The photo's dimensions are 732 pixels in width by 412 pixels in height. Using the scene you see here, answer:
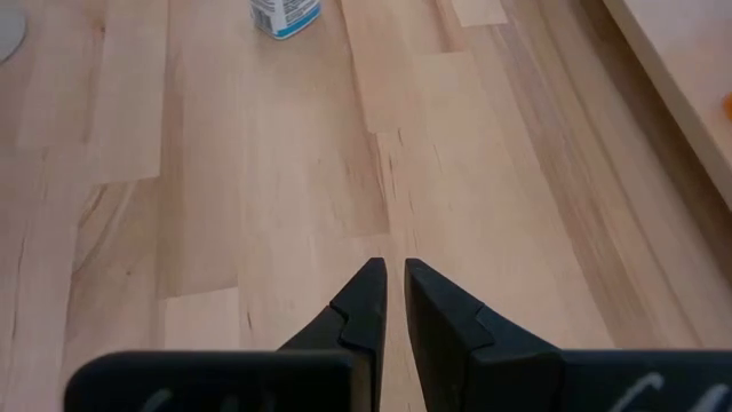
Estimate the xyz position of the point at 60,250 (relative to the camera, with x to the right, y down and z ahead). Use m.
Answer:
(-0.178, 0.024, 0.215)

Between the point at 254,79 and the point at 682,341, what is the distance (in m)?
0.320

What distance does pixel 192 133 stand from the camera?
0.250m

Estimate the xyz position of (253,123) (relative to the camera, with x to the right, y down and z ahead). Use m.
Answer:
(-0.076, -0.060, 0.255)

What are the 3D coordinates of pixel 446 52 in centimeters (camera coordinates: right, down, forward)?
(6.5, -12.4, 29.0)

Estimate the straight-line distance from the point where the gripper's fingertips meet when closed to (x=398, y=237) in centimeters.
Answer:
12.0

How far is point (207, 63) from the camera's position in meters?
0.274

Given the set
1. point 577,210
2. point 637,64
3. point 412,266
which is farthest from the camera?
point 637,64

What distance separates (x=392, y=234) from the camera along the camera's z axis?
229 millimetres

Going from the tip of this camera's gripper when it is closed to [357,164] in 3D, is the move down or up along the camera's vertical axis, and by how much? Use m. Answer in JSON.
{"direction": "up", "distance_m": 0.049}

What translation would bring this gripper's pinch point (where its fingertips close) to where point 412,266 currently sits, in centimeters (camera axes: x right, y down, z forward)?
(0.3, -0.3, -0.7)

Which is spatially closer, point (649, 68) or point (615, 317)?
point (615, 317)

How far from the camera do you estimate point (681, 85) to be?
0.229 meters

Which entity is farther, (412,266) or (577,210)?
(577,210)

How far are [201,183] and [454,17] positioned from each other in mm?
239

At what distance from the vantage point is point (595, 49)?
0.980ft

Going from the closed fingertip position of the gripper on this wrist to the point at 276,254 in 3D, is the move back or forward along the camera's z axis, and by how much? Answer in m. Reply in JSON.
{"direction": "forward", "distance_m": 0.111}

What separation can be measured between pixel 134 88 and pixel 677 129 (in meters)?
0.396

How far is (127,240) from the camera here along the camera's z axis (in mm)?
219

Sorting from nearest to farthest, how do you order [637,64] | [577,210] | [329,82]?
1. [577,210]
2. [329,82]
3. [637,64]

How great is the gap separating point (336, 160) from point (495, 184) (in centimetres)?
10.7

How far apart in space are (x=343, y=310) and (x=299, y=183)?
175mm

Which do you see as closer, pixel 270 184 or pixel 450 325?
pixel 450 325

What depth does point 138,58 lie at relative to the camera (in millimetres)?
273

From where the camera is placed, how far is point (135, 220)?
0.224 meters

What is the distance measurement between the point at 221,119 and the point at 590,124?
0.265 metres

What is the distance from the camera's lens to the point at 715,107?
22.3cm
